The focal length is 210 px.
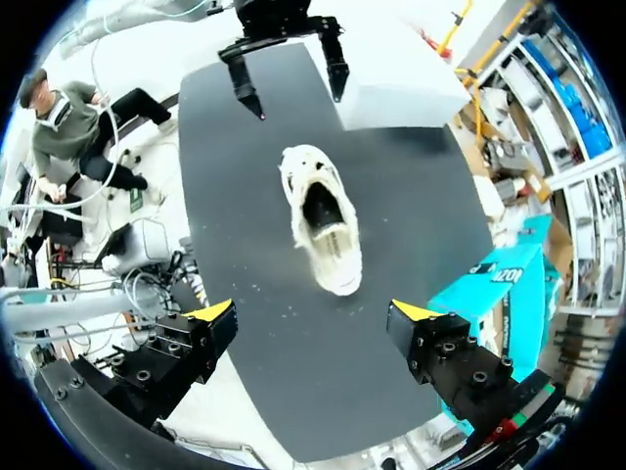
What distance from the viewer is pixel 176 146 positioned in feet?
3.729

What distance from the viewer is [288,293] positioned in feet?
1.162

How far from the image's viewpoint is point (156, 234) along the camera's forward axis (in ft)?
2.820

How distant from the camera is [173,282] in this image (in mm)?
911

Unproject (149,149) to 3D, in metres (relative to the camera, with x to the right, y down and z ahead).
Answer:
(-1.281, -0.646, 1.120)

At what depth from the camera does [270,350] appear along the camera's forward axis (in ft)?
1.109

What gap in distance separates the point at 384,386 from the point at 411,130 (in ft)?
1.948

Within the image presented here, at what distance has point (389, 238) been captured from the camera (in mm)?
381

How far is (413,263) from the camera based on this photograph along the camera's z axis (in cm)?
37.8

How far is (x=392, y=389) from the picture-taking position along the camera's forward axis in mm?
341

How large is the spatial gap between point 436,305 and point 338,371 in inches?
9.15

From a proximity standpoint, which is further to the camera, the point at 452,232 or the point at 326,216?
the point at 452,232

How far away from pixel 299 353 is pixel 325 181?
309mm

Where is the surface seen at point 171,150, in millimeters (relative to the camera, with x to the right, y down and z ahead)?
(-1020, -588, 1132)

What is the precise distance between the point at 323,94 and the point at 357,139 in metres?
0.148

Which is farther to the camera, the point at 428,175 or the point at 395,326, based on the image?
the point at 428,175

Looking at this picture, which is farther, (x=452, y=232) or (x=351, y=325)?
(x=452, y=232)

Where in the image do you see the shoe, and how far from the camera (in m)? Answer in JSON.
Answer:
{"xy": [323, 219], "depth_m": 0.303}
